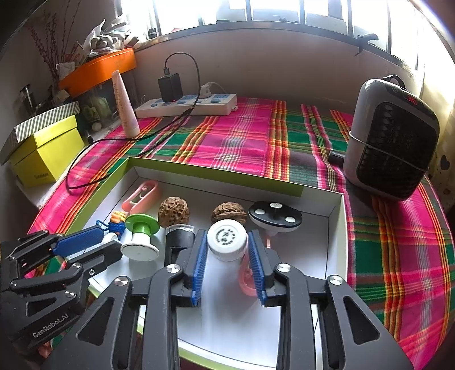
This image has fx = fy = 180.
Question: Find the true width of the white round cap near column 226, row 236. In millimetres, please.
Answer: 25 millimetres.

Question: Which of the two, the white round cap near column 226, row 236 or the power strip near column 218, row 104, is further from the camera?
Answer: The power strip.

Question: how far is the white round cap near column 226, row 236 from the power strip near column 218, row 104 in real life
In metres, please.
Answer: 0.288 metres.

